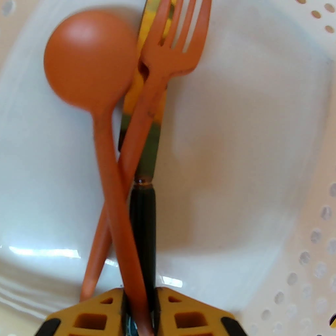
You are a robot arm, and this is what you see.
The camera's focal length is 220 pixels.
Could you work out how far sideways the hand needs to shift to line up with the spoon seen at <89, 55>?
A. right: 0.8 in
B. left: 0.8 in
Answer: B.
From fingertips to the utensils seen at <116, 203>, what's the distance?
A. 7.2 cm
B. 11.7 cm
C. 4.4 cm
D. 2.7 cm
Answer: C.
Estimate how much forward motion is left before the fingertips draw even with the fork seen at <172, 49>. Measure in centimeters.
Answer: 3.2 cm
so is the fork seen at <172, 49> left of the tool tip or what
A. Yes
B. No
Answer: B.
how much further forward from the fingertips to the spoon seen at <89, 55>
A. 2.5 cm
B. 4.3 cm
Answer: A.
